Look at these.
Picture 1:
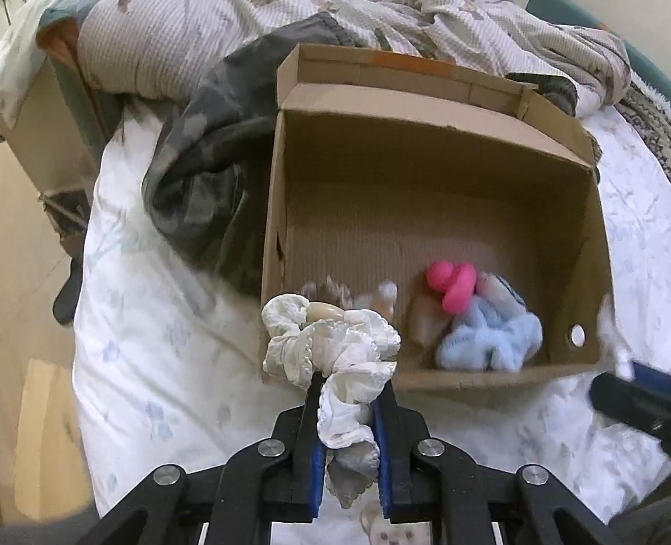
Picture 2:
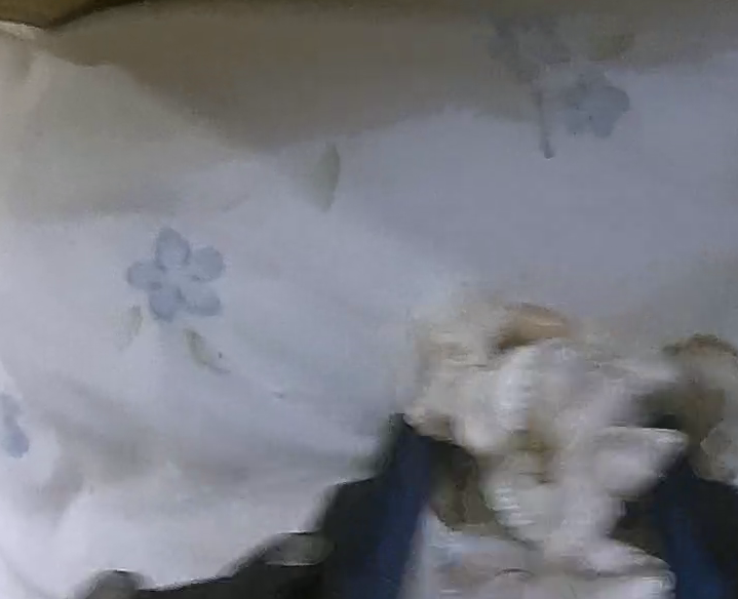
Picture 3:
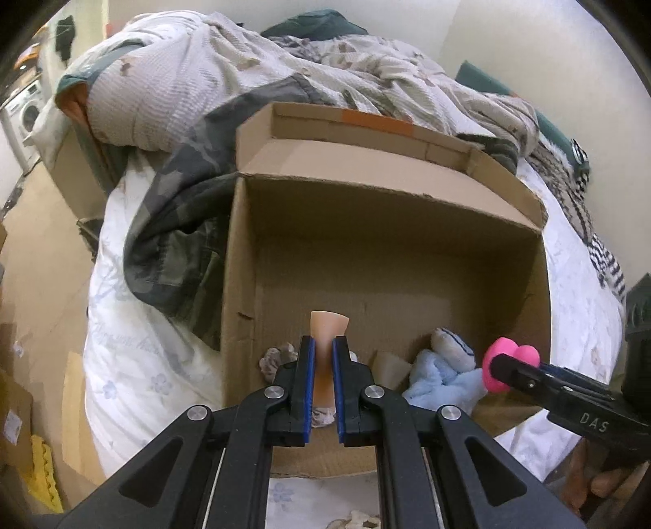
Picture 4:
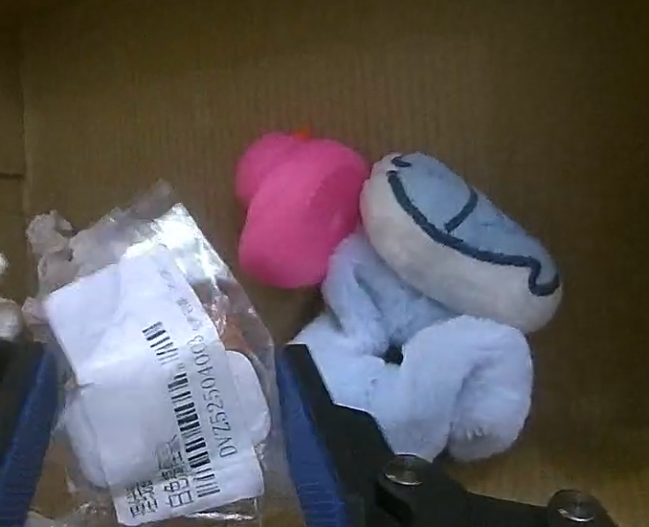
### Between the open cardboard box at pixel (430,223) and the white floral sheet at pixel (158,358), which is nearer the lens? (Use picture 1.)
The white floral sheet

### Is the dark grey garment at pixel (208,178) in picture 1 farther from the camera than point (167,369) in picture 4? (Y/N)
Y

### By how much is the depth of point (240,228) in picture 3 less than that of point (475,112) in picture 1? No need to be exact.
6 in

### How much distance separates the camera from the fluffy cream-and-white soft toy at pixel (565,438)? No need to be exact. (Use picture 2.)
4 in

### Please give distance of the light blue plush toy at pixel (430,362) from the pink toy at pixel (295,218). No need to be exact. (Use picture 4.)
2 in

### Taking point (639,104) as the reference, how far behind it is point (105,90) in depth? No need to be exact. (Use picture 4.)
3 in

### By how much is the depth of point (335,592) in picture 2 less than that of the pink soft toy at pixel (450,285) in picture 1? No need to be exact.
8 in

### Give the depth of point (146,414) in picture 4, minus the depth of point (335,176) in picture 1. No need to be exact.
-8 in

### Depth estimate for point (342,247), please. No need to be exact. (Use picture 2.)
5 in

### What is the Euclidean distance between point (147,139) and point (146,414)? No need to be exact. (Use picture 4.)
6 in

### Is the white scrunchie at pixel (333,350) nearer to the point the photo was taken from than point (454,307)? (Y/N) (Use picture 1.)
Y

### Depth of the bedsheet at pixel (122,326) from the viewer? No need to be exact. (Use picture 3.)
8 in

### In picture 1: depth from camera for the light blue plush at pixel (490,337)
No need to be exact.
10 in

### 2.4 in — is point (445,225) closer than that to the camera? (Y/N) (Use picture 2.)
N

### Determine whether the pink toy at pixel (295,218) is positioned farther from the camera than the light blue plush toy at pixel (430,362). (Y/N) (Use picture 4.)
Y

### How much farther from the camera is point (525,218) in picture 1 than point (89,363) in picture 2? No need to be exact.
8 in

